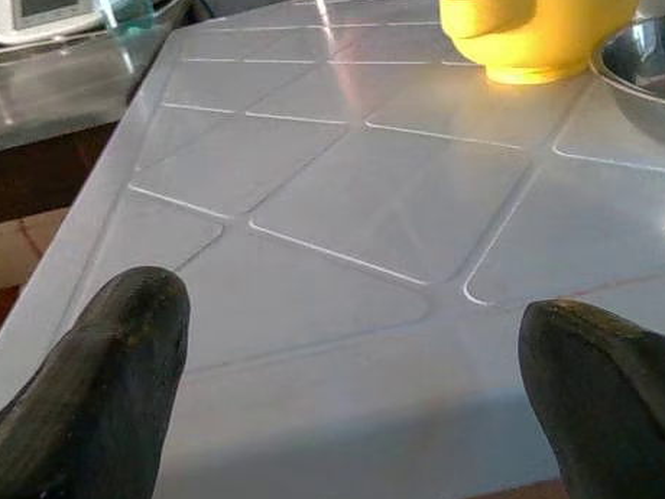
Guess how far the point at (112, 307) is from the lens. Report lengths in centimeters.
8.4 cm

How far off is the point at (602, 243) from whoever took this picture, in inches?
8.3 in

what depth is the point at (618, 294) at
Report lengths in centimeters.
18.6 cm

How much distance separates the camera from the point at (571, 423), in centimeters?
8.6 cm

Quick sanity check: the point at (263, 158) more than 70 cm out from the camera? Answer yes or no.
no

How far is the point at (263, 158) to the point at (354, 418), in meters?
0.207 m

